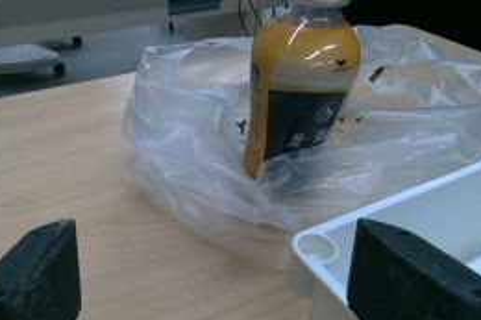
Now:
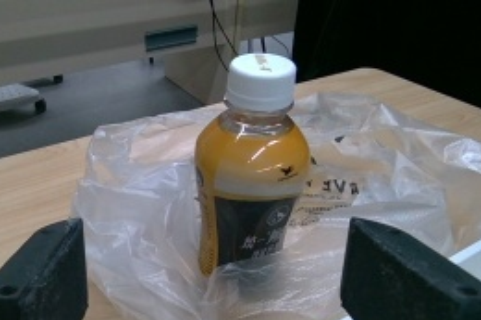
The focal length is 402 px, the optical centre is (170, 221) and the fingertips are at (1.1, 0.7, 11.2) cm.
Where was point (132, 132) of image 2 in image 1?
[179, 54]
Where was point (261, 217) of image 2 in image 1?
[311, 113]
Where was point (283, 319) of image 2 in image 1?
[332, 193]
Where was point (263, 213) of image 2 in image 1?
[313, 109]
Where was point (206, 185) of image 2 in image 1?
[261, 80]
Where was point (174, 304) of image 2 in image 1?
[231, 178]
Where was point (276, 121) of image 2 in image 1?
[334, 14]
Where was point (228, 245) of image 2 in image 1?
[276, 141]
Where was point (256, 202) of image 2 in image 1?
[310, 93]
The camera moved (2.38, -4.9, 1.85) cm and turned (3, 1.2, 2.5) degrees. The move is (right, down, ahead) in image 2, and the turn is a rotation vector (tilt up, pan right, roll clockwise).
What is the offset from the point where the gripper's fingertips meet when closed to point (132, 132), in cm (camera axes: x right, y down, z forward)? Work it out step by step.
Match in image 1: (179, 54)
Lens distortion: small
With the camera's turn undone = (179, 54) rotated by (-3, -1.2, -2.5) degrees = (164, 78)
Parallax in y = 78 - 132 = -54 px
Pixels from centre = 78 - 221 = -143 px
Depth = (focal length * move down - pixels from centre * move ahead) / parallax = (402 * (-4.9) - (-143) * 1.85) / (-54) = (-1969.8 - (-264.55)) / (-54) = -1705.25 / (-54) = 31.6 cm
Right of the camera = (x - centre x) * depth / focal length = (132 - 170) * 31.6 / 402 = -3.0 cm
Down from the camera = (y - centre y) * depth / focal length = (132 - 221) * 31.6 / 402 = -7.0 cm
Offset = (right, down, depth) - fingertips = (-3.0, -7.0, 31.6) - (1.1, 0.7, 11.2) = (-4.1, -7.7, 20.4) cm
Would the fingertips close on that exact spot? no
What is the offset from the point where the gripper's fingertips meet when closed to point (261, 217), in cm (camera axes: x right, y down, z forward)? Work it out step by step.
Match in image 1: (311, 113)
Lens distortion: small
With the camera's turn undone = (311, 113) rotated by (-3, -1.2, -2.5) degrees = (296, 130)
Parallax in y = 130 - 217 = -87 px
Pixels from centre = 130 - 221 = -91 px
Depth = (focal length * move down - pixels from centre * move ahead) / parallax = (402 * (-4.9) - (-91) * 1.85) / (-87) = (-1969.8 - (-168.35)) / (-87) = -1801.45 / (-87) = 20.7 cm
Right of the camera = (x - centre x) * depth / focal length = (261 - 170) * 20.7 / 402 = 4.7 cm
Down from the camera = (y - centre y) * depth / focal length = (217 - 221) * 20.7 / 402 = -0.2 cm
Offset = (right, down, depth) - fingertips = (4.7, -0.2, 20.7) - (1.1, 0.7, 11.2) = (3.6, -0.9, 9.5) cm
Would the fingertips close on that exact spot? no
